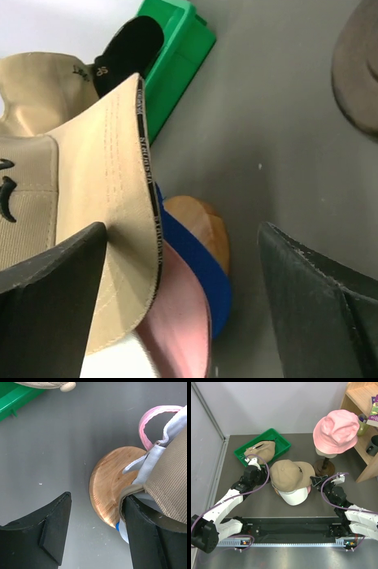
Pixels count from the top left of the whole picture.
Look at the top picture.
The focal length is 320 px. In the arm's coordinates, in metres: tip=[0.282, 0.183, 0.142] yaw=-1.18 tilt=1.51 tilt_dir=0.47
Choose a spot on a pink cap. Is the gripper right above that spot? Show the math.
Pink cap: pixel (174, 317)
Going straight down, the gripper lands at: (182, 228)
Error right in the picture ~ -0.036 m
Error up in the picture ~ -0.030 m
Picture right, in the arm's axes = (cos(yaw), sin(yaw)) = (cos(-1.18), sin(-1.18)) = (0.381, -0.925)
Picture up, in the arm's axes = (-sin(yaw), cos(yaw)) = (0.925, 0.381)
Move = error right * picture right + error up * picture up = -0.036 * (0.381, -0.925) + (-0.030) * (0.925, 0.381) = (-0.041, 0.022) m
Goal = tip + move = (0.282, 0.183) + (-0.041, 0.022) = (0.241, 0.205) m
Length of the move = sqrt((-0.041)**2 + 0.022**2) = 0.047 m
Lined up (within 0.02 m)? 0.047 >= 0.02, so no
